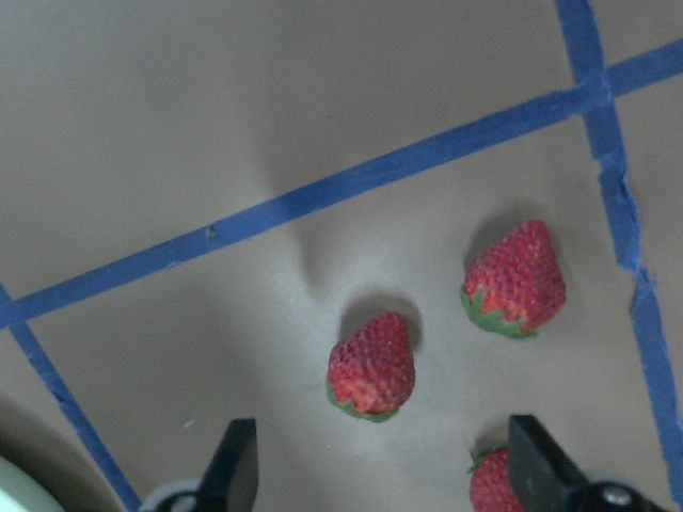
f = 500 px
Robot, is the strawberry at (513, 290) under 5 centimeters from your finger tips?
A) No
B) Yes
A)
